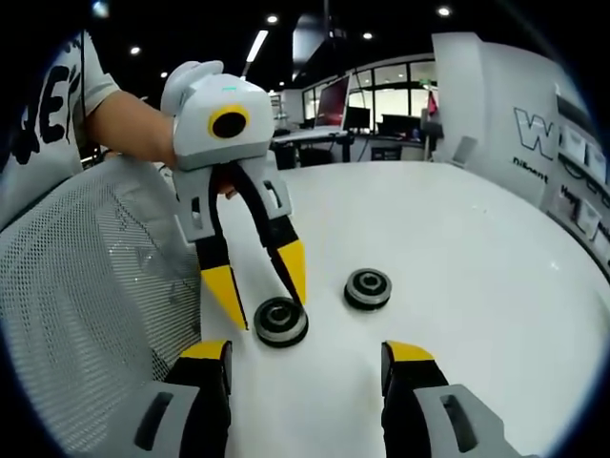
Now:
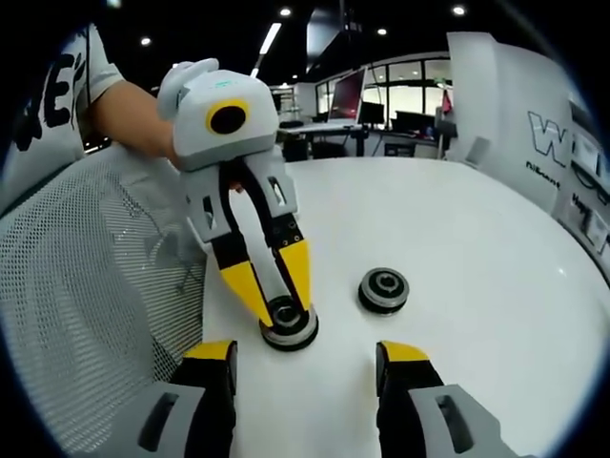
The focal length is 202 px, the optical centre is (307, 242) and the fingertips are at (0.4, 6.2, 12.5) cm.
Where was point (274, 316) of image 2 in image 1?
[268, 316]
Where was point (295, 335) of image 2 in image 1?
[287, 332]
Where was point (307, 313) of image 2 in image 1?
[300, 311]
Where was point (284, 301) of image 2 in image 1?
[276, 302]
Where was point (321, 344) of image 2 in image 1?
[312, 341]
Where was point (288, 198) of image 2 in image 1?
[283, 202]
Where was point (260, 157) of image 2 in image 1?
[255, 162]
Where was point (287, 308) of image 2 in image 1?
[279, 308]
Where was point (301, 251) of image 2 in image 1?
[297, 250]
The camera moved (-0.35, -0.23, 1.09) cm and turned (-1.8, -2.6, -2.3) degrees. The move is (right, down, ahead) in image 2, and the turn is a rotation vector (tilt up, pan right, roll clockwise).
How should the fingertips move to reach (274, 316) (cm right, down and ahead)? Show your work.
In image 1: (268, 316)
Lens distortion: small
Corrected for the turn = (268, 316) rotated by (1.8, 2.6, 2.3) degrees = (275, 307)
Shift in y = 307 - 316 = -9 px, too small to triangulate
Depth by eye ≈ 13.6 cm
Right of the camera ≈ -2.3 cm
Down from the camera ≈ 5.2 cm
Offset = (right, down, depth) - fingertips = (-2.3, 5.2, 13.6) - (0.4, 6.2, 12.5) = (-2.7, -1.0, 1.1) cm
Between the fingers? maybe
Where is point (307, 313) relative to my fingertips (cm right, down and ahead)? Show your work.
In image 1: (300, 311)
Lens distortion: small
Corrected for the turn = (300, 311) rotated by (1.8, 2.6, 2.3) degrees = (307, 304)
Shift in y = 304 - 313 = -9 px, too small to triangulate
Depth by eye ≈ 13.8 cm
Right of the camera = (x - centre x) × depth / focal length = (307 - 307) × 13.8 / 202 = 0.0 cm
Down from the camera = (y - centre y) × depth / focal length = (313 - 242) × 13.8 / 202 = 4.9 cm
Offset = (right, down, depth) - fingertips = (0.0, 4.9, 13.8) - (0.4, 6.2, 12.5) = (-0.4, -1.3, 1.3) cm
Between the fingers? maybe
